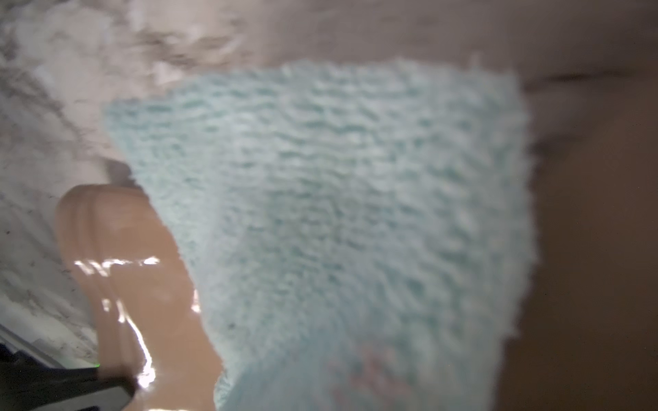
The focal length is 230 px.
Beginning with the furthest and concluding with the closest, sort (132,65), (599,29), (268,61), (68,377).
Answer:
(68,377)
(132,65)
(268,61)
(599,29)

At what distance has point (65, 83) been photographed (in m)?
0.12

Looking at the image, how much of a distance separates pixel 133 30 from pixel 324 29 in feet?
0.29

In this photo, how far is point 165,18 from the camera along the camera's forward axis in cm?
9.3

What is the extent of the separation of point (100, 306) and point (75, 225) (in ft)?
0.14

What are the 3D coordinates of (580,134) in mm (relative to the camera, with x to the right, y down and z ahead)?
(70, -18, 64)

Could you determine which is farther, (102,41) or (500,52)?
(102,41)

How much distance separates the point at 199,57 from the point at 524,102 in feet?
0.38

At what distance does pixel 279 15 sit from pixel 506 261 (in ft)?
0.36

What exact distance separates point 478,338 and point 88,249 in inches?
6.96

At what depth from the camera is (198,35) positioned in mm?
91

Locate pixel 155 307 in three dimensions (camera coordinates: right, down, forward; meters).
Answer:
(-0.095, 0.052, 0.125)

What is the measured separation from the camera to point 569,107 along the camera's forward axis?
63mm

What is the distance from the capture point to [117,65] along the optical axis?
10.7 centimetres

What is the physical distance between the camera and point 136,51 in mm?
102

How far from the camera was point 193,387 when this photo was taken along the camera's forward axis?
13.8 centimetres

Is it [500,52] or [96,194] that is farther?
[96,194]

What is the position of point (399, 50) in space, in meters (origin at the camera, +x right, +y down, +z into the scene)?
(0.022, -0.045, 0.072)

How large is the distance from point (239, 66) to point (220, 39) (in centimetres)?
1.2

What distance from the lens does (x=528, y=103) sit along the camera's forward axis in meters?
0.07

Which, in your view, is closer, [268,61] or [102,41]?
[268,61]

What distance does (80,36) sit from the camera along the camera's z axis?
0.11 metres

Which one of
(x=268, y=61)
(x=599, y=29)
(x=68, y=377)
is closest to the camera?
(x=599, y=29)
